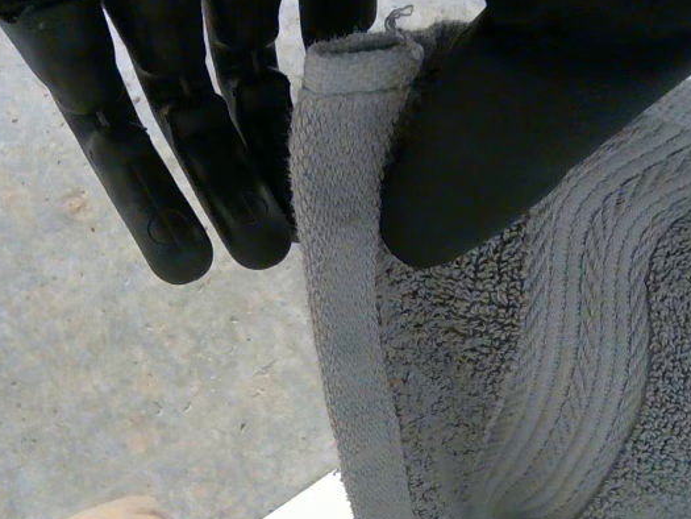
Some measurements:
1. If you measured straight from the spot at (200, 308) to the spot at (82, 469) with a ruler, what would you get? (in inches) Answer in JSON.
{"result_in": 8.2}
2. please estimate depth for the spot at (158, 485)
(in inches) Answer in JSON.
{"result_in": 21.2}
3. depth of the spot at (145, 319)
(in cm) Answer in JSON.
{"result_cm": 56.1}
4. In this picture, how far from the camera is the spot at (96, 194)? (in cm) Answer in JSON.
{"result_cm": 56.6}
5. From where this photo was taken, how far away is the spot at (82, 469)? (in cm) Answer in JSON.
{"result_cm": 52.1}
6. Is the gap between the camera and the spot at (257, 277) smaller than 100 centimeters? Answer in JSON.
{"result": true}
